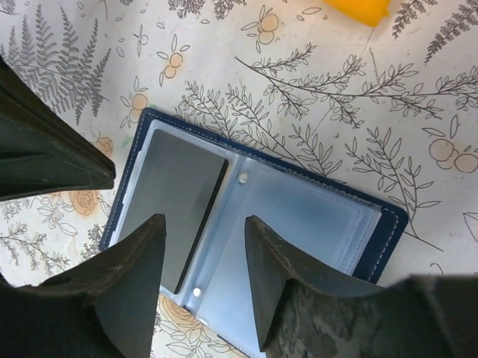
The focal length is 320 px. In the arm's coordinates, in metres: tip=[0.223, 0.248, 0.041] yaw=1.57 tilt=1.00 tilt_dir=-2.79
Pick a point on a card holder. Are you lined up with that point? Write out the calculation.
Card holder: pixel (340, 224)
Spot straight below the gripper: (230, 218)
Error right in the image ≈ 0.056 m
Error up in the image ≈ -0.001 m
Image right, in the arm's axes = (cos(yaw), sin(yaw)) = (cos(1.57), sin(1.57)) = (0.001, 1.000)
Image up, in the arm's axes = (-sin(yaw), cos(yaw)) = (-1.000, 0.001)
Move = error right * image right + error up * image up = 0.056 * (0.001, 1.000) + (-0.001) * (-1.000, 0.001) = (0.001, 0.056) m
Goal = tip + move = (0.223, 0.248) + (0.001, 0.056) = (0.224, 0.304) m
Length of the move = sqrt(0.001^2 + 0.056^2) = 0.056 m
Lined up (within 0.02 m)? 0.056 >= 0.02, so no
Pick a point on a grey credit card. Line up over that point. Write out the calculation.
Grey credit card: pixel (182, 173)
Spot straight below the gripper: (230, 218)
Error right in the image ≈ -0.028 m
Error up in the image ≈ 0.025 m
Image right, in the arm's axes = (cos(yaw), sin(yaw)) = (cos(1.57), sin(1.57)) = (0.001, 1.000)
Image up, in the arm's axes = (-sin(yaw), cos(yaw)) = (-1.000, 0.001)
Move = error right * image right + error up * image up = -0.028 * (0.001, 1.000) + 0.025 * (-1.000, 0.001) = (-0.025, -0.028) m
Goal = tip + move = (0.223, 0.248) + (-0.025, -0.028) = (0.198, 0.220) m
Length of the move = sqrt((-0.025)^2 + (-0.028)^2) = 0.038 m
Already lined up (within 0.02 m)? 0.038 >= 0.02, so no
